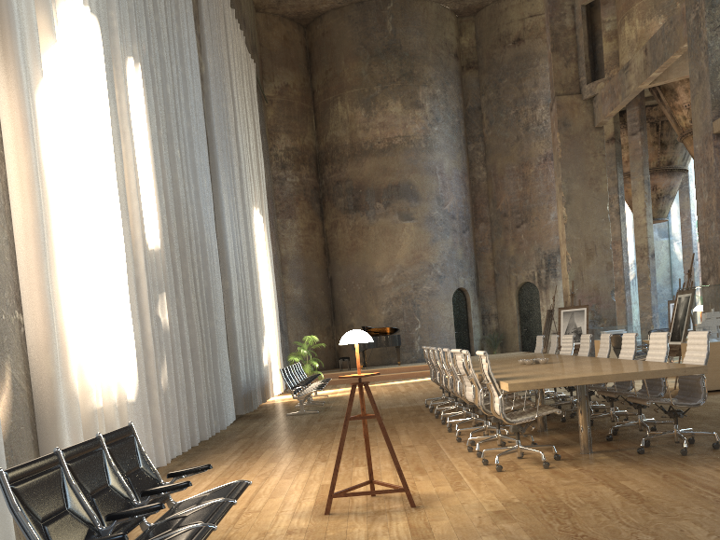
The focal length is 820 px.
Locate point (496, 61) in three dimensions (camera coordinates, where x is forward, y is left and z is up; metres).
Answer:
(27.72, -4.43, 6.64)

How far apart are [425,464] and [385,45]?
2114 centimetres

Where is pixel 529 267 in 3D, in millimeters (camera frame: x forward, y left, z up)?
(26694, -5477, 84)

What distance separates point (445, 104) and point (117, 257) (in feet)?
67.5

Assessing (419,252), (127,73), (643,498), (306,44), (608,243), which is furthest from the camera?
(306,44)

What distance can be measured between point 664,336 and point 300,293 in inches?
764

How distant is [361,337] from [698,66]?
388 inches

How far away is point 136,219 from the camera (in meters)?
8.64

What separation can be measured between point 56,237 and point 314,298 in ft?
68.1

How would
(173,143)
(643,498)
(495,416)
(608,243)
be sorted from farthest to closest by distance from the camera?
(608,243)
(173,143)
(495,416)
(643,498)

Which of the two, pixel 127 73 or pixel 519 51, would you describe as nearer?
pixel 127 73

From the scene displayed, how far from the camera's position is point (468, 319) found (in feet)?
89.0

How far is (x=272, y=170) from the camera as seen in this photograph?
26.7 m

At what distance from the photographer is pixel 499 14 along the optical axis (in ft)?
90.7

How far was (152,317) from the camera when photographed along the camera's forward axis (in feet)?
28.6

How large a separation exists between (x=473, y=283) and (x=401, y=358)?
3.67m

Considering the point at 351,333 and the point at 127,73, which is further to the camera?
the point at 127,73

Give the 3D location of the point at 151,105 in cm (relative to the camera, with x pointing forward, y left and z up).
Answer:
(1008, 242, 187)

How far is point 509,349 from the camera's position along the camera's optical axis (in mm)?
27292

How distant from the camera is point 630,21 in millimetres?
17474

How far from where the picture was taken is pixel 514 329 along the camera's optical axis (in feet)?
88.9

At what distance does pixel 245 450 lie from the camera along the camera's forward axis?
388 inches

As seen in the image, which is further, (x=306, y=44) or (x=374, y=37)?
(x=306, y=44)
